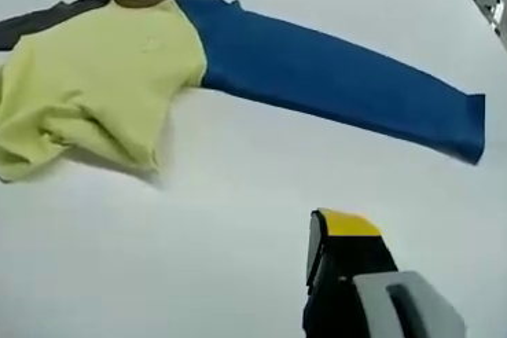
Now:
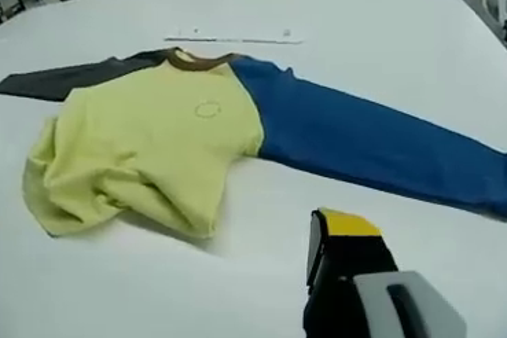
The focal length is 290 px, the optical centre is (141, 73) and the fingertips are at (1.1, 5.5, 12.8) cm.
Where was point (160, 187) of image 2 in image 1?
[101, 121]
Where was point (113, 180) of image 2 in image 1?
[56, 118]
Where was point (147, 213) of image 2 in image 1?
[91, 148]
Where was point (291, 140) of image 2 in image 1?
[237, 70]
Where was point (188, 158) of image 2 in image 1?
[129, 91]
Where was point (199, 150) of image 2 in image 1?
[142, 84]
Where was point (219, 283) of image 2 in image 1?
[164, 216]
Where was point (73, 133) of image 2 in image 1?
[19, 78]
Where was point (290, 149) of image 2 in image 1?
[235, 78]
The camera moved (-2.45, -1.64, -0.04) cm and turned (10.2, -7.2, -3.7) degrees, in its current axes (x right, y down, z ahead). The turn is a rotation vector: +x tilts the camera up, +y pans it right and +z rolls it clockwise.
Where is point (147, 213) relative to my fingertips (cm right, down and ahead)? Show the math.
Match in image 1: (91, 148)
Lens distortion: too large to triangulate
Estimated depth ≈ 22.4 cm
Right of the camera ≈ 0.6 cm
Down from the camera ≈ 11.8 cm
Offset = (right, down, depth) − fingertips = (0.6, 11.8, 22.4) − (1.1, 5.5, 12.8) = (-0.5, 6.3, 9.6) cm
Between the fingers? no
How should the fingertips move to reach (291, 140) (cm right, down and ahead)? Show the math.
Match in image 1: (237, 70)
Lens distortion: too large to triangulate
Estimated depth ≈ 25.7 cm
Right of the camera ≈ 15.1 cm
Down from the camera ≈ 6.7 cm
Offset = (right, down, depth) − fingertips = (15.1, 6.7, 25.7) − (1.1, 5.5, 12.8) = (14.0, 1.2, 12.9) cm
Between the fingers? no
